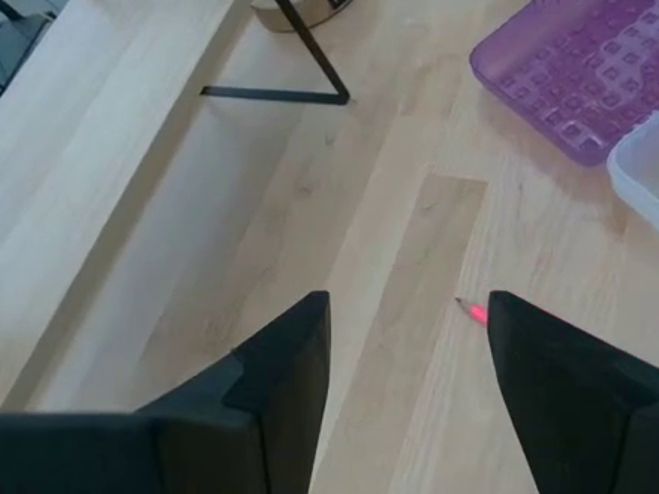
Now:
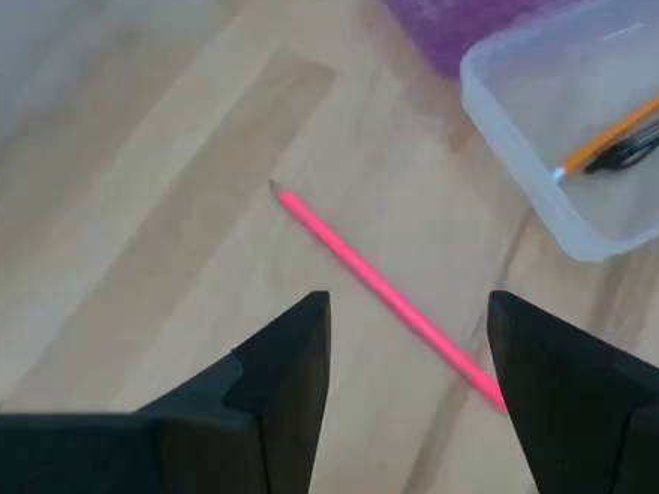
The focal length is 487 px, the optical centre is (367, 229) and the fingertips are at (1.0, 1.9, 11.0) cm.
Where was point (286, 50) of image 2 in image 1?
[435, 172]
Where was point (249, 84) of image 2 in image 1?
[412, 211]
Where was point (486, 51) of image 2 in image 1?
[628, 143]
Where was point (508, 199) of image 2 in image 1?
out of view
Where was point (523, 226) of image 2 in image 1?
out of view
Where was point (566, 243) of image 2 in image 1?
out of view
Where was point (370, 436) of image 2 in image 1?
out of view
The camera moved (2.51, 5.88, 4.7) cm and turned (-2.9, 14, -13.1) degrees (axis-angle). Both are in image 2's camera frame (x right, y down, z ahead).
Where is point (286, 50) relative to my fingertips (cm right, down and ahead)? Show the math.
In image 1: (435, 172)
Lens distortion: small
Without the rotation = (435, 172) rotated by (2.9, -14, 13.1) degrees = (330, 151)
Disparity in y = 151 - 50 = 101 px
Pixels from centre = 151 - 229 = -78 px
Depth = (focal length × move down - pixels from centre × move ahead) / disparity = (487 × 5.88 - (-78) × 4.7) / 101 = (2863.56 - (-366.6)) / 101 = 3230.16 / 101 = 32.0 cm
Right of the camera ≈ -5.4 cm
Down from the camera ≈ -11.9 cm
Offset = (right, down, depth) - fingertips = (-5.4, -11.9, 32.0) - (1.0, 1.9, 11.0) = (-6.4, -13.8, 21.0) cm
Between the fingers? no
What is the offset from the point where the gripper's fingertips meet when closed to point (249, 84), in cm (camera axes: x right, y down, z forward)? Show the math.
In image 1: (412, 211)
Lens distortion: small
Without the rotation = (412, 211) rotated by (2.9, -14, 13.1) degrees = (299, 183)
Disparity in y = 183 - 84 = 99 px
Pixels from centre = 183 - 229 = -46 px
Depth = (focal length × move down - pixels from centre × move ahead) / disparity = (487 × 5.88 - (-46) × 4.7) / 99 = (2863.56 - (-216.2)) / 99 = 3079.76 / 99 = 31.1 cm
Right of the camera = (x - centre x) × depth / focal length = (249 - 367) × 31.1 / 487 = -7.5 cm
Down from the camera = (y - centre y) × depth / focal length = (84 - 229) × 31.1 / 487 = -9.3 cm
Offset = (right, down, depth) - fingertips = (-7.5, -9.3, 31.1) - (1.0, 1.9, 11.0) = (-8.5, -11.2, 20.1) cm
Between the fingers? no
